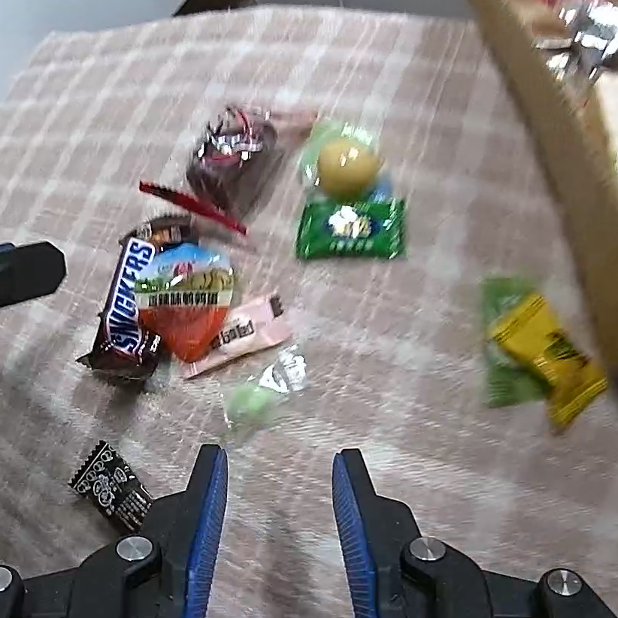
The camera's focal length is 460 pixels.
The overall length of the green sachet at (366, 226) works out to 4.4 centimeters.
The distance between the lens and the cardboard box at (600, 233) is 11.6 centimeters.
